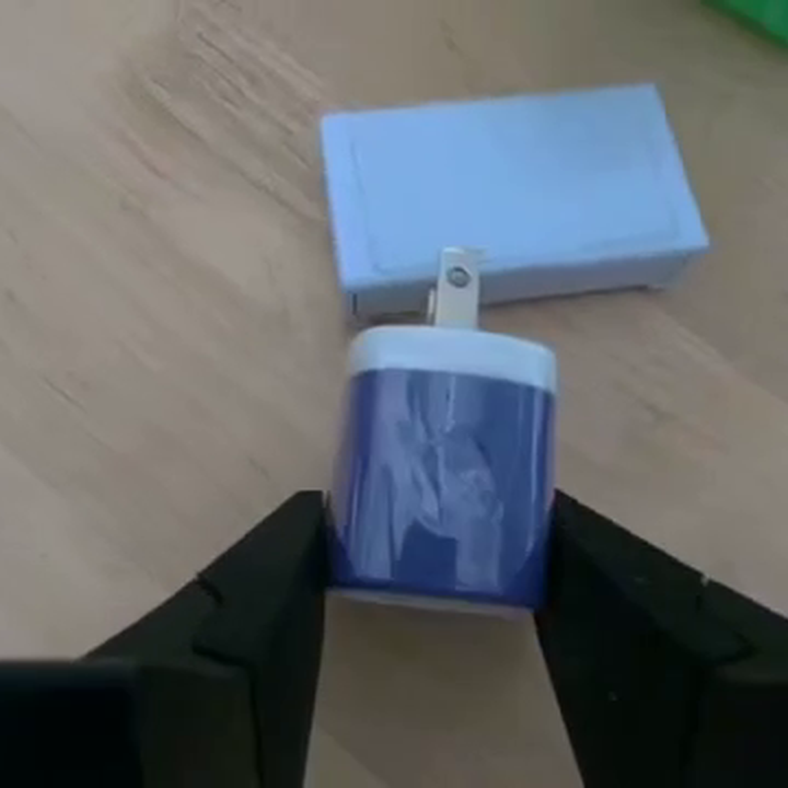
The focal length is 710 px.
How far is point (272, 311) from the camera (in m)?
0.13
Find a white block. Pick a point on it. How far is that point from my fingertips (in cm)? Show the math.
Where the fingertips would meet: at (425, 519), depth ~ 10.9 cm
White block: at (537, 178), depth ~ 11.8 cm
Forward = object depth - fingertip depth = 11.8 - 10.9 = 0.9 cm
Right of the fingertips ~ 2.0 cm
Down from the fingertips ~ -5.5 cm
Straight-line distance = sqrt(forward**2 + right**2 + down**2) = sqrt(0.9**2 + 2.0**2 + (-5.5)**2) = 5.9 cm
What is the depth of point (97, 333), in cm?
12.6
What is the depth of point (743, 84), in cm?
14.5
